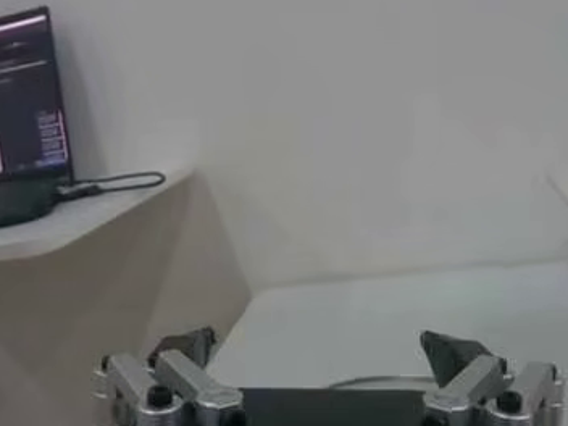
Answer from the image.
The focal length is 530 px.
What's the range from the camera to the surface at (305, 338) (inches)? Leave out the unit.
25.0

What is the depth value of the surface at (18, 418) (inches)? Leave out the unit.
39.8

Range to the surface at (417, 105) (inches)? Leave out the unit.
27.5

